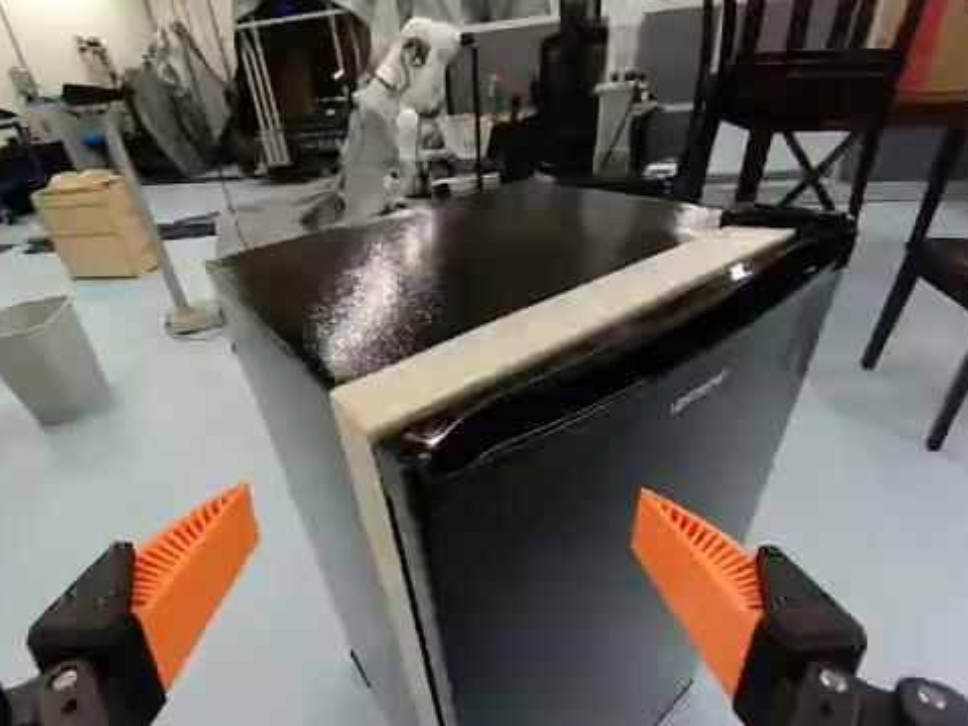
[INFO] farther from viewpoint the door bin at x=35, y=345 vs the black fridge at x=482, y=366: The door bin
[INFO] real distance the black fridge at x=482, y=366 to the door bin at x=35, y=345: 1.792 metres
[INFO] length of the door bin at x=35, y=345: 0.412 metres
